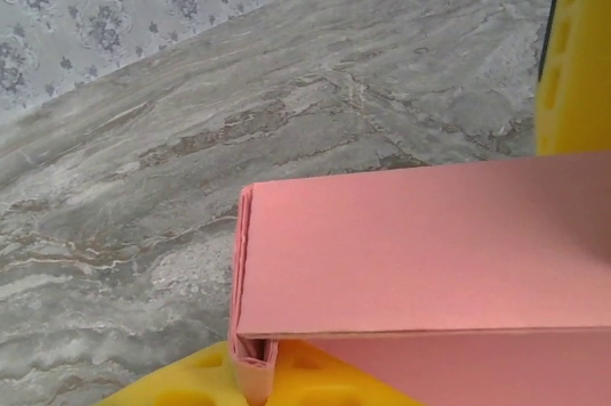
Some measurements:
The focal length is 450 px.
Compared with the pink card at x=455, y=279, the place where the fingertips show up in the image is lower.
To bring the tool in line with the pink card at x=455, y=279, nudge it right.
